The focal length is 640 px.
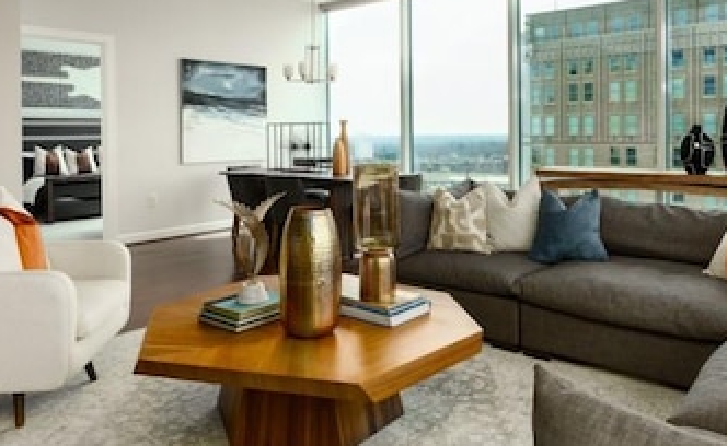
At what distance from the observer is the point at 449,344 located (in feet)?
7.24

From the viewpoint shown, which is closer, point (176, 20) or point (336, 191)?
point (336, 191)

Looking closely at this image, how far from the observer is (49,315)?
244 cm

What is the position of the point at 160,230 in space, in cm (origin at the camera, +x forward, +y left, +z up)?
(683, 212, -6)

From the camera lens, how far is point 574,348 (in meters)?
3.02

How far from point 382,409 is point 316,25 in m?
6.59

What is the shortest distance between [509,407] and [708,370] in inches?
32.7

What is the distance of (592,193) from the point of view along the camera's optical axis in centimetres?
348

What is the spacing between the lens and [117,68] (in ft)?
20.7

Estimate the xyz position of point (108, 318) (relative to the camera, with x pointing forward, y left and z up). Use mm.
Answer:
(2889, 1109, -404)

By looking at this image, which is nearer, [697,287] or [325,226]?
[325,226]

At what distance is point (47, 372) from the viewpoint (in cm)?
248

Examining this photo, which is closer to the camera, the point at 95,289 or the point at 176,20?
the point at 95,289

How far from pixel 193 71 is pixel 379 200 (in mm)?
5011

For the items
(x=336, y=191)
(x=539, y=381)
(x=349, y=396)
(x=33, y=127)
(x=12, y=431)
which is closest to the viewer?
(x=539, y=381)

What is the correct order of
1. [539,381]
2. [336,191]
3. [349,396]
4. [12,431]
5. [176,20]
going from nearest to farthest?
[539,381] < [349,396] < [12,431] < [336,191] < [176,20]

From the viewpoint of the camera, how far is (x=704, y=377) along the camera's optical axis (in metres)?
1.92

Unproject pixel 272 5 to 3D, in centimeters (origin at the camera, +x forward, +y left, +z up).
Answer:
(765, 110, 268)

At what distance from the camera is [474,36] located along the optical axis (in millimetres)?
6653

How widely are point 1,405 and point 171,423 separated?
0.77 meters

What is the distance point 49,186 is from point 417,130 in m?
4.68

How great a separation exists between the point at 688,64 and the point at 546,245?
113 inches

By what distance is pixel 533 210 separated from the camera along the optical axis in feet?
11.7
